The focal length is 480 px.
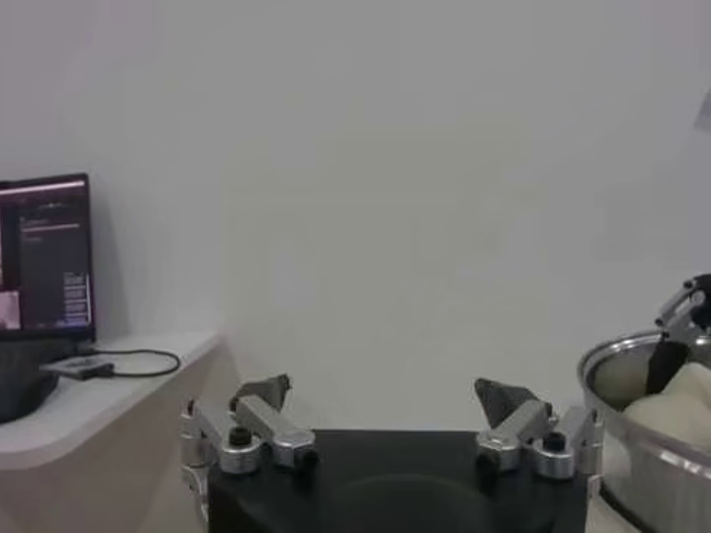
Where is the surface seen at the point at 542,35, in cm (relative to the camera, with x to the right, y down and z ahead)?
(25.0, -30.9, 63.6)

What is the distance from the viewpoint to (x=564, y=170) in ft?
2.117

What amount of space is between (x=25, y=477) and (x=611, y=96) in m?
1.093

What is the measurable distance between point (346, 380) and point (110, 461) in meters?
0.425

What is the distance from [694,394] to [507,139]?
396mm

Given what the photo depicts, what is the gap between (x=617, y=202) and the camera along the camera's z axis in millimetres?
638

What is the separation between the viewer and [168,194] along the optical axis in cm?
73.0

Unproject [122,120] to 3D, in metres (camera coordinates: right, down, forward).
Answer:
(-0.355, -0.221, 0.733)

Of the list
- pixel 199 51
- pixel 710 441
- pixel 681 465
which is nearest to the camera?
pixel 681 465

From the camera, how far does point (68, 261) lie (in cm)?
71.8

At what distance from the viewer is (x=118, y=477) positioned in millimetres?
786

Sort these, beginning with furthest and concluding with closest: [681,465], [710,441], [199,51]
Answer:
1. [199,51]
2. [710,441]
3. [681,465]

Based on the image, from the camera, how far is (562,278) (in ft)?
2.157

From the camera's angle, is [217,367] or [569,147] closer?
[569,147]

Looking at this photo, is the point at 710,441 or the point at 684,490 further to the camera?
the point at 710,441

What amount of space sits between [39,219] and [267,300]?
0.368 meters

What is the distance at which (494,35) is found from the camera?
64.5cm

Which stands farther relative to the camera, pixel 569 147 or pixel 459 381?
pixel 459 381

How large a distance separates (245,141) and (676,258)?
625mm

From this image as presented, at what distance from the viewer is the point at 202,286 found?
0.734 m

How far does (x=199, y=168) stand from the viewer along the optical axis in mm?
720

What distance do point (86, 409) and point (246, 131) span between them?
425mm

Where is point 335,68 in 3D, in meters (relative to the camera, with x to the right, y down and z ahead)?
(-0.028, -0.279, 0.680)
